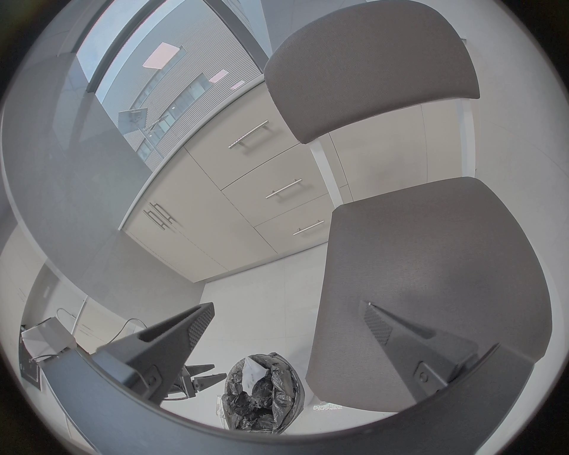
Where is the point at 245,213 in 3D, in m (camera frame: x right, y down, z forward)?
(-0.167, -0.061, 0.651)

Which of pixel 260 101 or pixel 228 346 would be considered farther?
pixel 228 346

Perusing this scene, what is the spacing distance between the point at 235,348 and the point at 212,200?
2.467ft

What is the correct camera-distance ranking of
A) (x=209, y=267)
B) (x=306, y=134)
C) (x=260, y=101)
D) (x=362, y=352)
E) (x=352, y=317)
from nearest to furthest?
(x=362, y=352) → (x=352, y=317) → (x=306, y=134) → (x=260, y=101) → (x=209, y=267)

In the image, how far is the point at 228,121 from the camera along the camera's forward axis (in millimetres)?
406

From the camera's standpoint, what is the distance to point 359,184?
558 mm

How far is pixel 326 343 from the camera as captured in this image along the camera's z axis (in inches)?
6.61

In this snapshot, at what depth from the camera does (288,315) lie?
0.67 metres

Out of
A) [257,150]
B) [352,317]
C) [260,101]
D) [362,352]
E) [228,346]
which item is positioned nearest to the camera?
[362,352]

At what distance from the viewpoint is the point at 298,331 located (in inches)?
23.36

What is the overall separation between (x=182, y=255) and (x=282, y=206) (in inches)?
28.36

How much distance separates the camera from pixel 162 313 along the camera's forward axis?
2.479ft

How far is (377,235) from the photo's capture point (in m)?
0.24

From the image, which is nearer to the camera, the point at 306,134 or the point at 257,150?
the point at 306,134

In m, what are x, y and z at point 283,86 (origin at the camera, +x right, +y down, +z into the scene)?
(-0.001, -0.247, 0.208)

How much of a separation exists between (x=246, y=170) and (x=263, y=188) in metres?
0.09

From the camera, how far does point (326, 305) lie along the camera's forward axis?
211 millimetres

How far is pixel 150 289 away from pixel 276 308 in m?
0.82

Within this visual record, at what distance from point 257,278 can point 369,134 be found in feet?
3.08

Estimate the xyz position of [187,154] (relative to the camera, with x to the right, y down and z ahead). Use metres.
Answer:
(-0.352, -0.265, 0.468)

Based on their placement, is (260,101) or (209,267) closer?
(260,101)

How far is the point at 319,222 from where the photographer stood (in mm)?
685

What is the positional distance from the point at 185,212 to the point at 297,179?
528 millimetres
